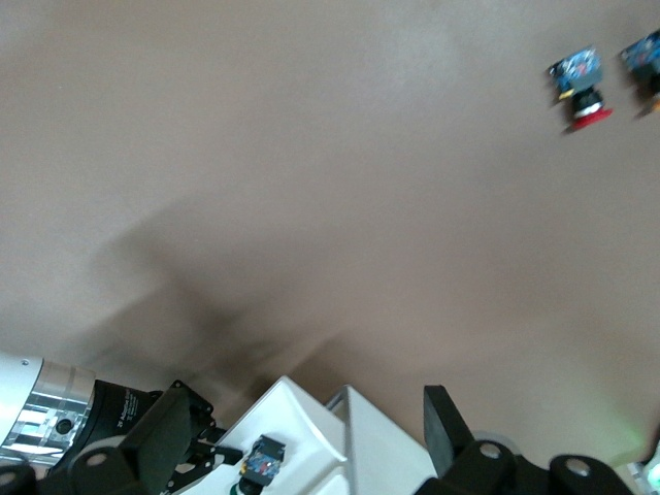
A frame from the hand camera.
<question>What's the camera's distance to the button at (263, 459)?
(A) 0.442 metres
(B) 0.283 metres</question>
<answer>(A)</answer>
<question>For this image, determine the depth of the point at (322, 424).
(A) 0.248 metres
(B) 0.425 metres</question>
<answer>(B)</answer>
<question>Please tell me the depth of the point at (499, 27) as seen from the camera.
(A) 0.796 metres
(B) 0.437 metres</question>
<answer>(B)</answer>
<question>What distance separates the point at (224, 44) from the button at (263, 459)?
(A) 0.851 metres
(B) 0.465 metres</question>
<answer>(B)</answer>
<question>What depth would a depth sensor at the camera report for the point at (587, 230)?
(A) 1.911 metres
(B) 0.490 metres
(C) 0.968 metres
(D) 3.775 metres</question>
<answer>(B)</answer>
